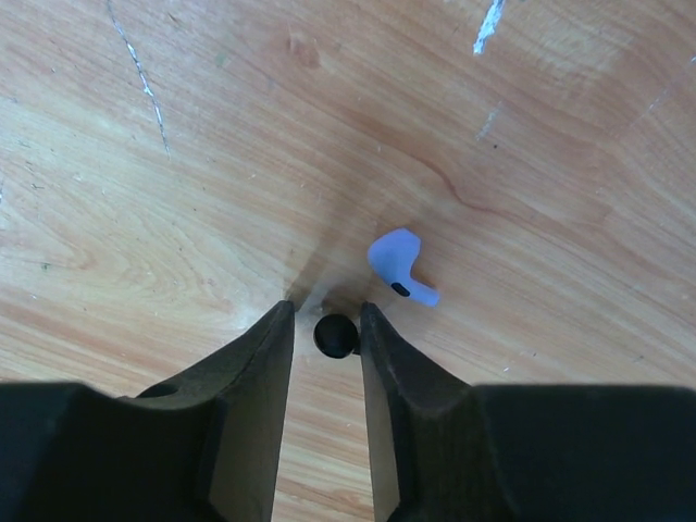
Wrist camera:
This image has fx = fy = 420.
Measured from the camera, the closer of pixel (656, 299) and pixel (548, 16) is pixel (548, 16).
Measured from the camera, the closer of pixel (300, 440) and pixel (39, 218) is pixel (39, 218).
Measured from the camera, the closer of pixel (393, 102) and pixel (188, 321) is pixel (393, 102).
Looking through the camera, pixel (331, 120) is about 0.113 metres away.
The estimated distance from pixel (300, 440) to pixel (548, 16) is 0.189 metres.
